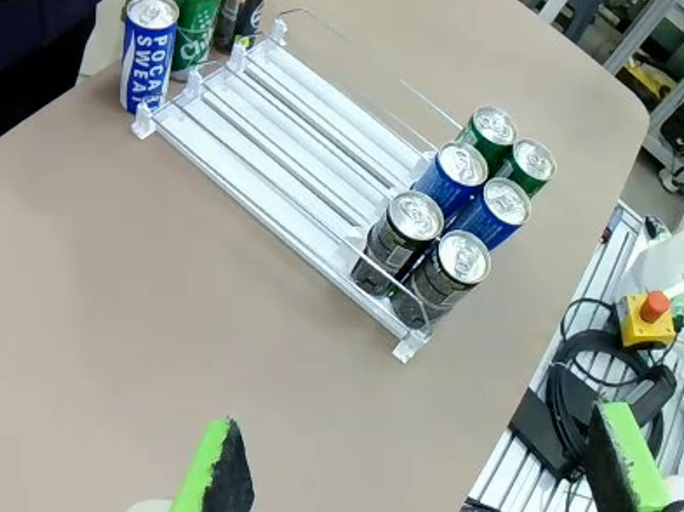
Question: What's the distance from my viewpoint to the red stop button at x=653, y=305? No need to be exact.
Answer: approx. 84 centimeters

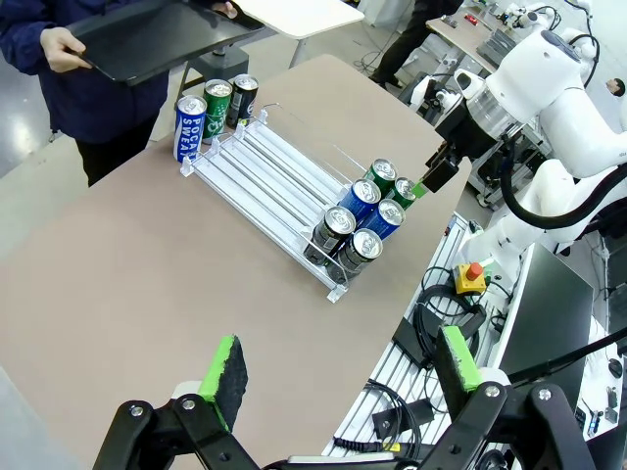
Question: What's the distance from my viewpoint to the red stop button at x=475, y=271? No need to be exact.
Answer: approx. 86 centimeters

